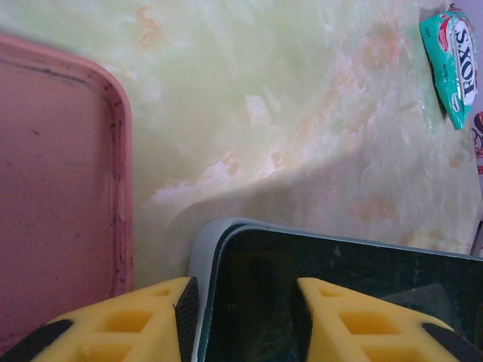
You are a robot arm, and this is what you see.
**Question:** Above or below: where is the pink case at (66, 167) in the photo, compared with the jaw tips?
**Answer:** above

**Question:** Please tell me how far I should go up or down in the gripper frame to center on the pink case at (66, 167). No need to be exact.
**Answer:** 4 centimetres up

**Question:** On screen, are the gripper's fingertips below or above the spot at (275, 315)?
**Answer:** above

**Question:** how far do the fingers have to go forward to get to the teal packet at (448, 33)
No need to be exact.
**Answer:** around 30 centimetres

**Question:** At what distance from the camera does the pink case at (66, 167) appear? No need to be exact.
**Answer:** around 8 centimetres

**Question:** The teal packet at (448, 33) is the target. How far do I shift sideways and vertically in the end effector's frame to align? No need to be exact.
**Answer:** 23 centimetres right / 6 centimetres up

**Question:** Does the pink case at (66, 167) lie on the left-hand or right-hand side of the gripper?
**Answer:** left

